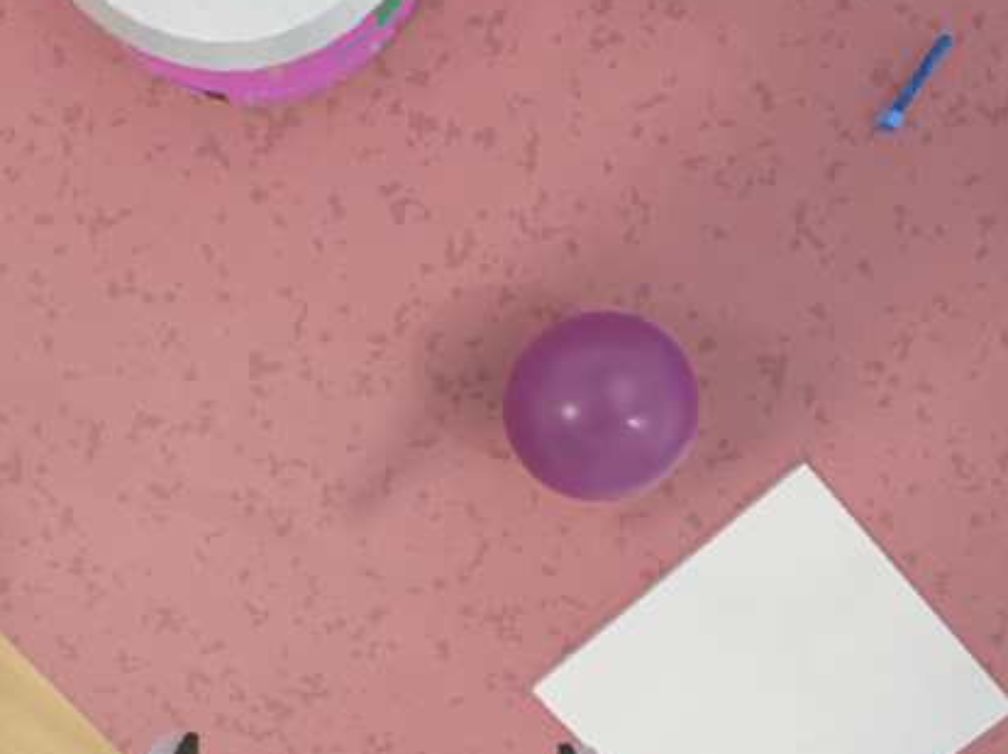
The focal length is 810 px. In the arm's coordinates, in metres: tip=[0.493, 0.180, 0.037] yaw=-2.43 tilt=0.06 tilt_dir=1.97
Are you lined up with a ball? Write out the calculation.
Ball: at (601, 406)
Going straight down, the gripper lands at: (387, 597)
Error right in the image ≈ 0.043 m
Error up in the image ≈ 0.057 m
Image right, in the arm's axes = (cos(yaw), sin(yaw)) = (cos(-2.43), sin(-2.43)) = (-0.757, -0.653)
Image up, in the arm's axes = (-sin(yaw), cos(yaw)) = (0.653, -0.757)
Move = error right × image right + error up × image up = 0.043 × (-0.757, -0.653) + 0.057 × (0.653, -0.757) = (0.005, -0.071) m
Goal = tip + move = (0.493, 0.180) + (0.005, -0.071) = (0.498, 0.109) m
Length of the move = √(0.005² + (-0.071)²) = 0.071 m
Lined up (within 0.02 m)? 0.071 ≥ 0.02, so no
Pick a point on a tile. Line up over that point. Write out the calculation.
Tile: at (772, 689)
Going straight down, the gripper lands at: (387, 597)
Error right in the image ≈ 0.103 m
Error up in the image ≈ -0.021 m
Image right, in the arm's axes = (cos(yaw), sin(yaw)) = (cos(-2.43), sin(-2.43)) = (-0.757, -0.653)
Image up, in the arm's axes = (-sin(yaw), cos(yaw)) = (0.653, -0.757)
Move = error right × image right + error up × image up = 0.103 × (-0.757, -0.653) + (-0.021) × (0.653, -0.757) = (-0.092, -0.051) m
Goal = tip + move = (0.493, 0.180) + (-0.092, -0.051) = (0.401, 0.129) m
Length of the move = √((-0.092)² + (-0.051)²) = 0.105 m
Already lined up (within 0.02 m)? 0.105 ≥ 0.02, so no
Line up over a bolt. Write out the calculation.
Bolt: at (896, 115)
Going straight down, the gripper lands at: (387, 597)
Error right in the image ≈ 0.113 m
Error up in the image ≈ 0.122 m
Image right, in the arm's axes = (cos(yaw), sin(yaw)) = (cos(-2.43), sin(-2.43)) = (-0.757, -0.653)
Image up, in the arm's axes = (-sin(yaw), cos(yaw)) = (0.653, -0.757)
Move = error right × image right + error up × image up = 0.113 × (-0.757, -0.653) + 0.122 × (0.653, -0.757) = (-0.006, -0.166) m
Goal = tip + move = (0.493, 0.180) + (-0.006, -0.166) = (0.487, 0.014) m
Length of the move = √((-0.006)² + (-0.166)²) = 0.166 m
Already lined up (within 0.02 m)? 0.166 ≥ 0.02, so no
